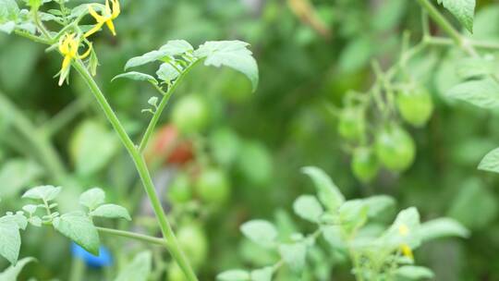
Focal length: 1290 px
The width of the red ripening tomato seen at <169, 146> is 1.2 in.
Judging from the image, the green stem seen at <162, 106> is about 1.8 in long.
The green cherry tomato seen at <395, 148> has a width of 1.0 in.
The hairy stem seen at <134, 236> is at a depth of 23.4 in.
